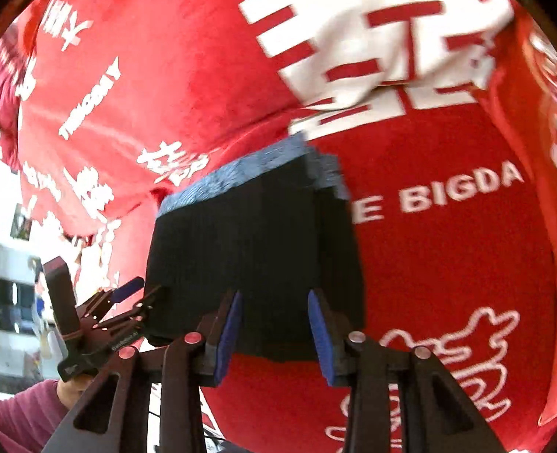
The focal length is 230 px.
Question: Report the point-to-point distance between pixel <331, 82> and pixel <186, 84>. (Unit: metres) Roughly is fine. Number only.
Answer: 0.19

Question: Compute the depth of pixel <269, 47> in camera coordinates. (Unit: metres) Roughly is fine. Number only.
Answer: 0.20

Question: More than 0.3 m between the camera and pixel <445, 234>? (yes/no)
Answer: No.

